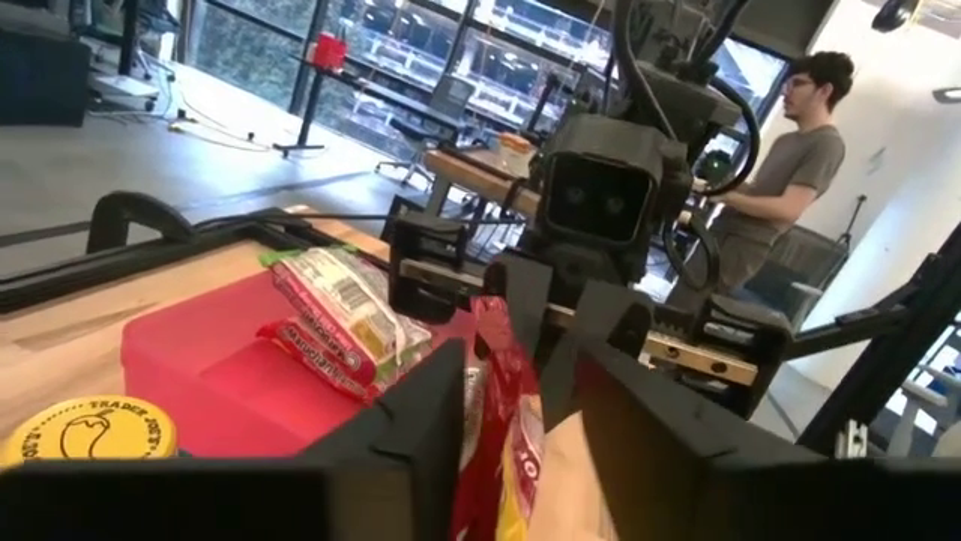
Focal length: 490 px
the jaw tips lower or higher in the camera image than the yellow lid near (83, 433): Higher.
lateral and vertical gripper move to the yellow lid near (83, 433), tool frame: Left 5.9 inches / down 2.1 inches.
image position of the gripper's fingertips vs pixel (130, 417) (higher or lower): Higher.
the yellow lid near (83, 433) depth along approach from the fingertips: 1.6 inches.
